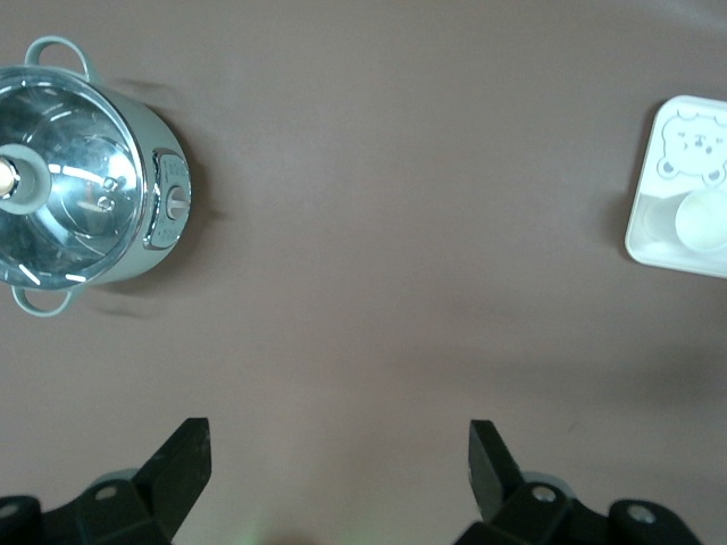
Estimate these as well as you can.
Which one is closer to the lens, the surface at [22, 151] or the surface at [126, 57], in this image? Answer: the surface at [22, 151]
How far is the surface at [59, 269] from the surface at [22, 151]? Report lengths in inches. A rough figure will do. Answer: 5 inches
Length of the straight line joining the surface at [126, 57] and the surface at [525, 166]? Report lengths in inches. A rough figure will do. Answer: 22 inches
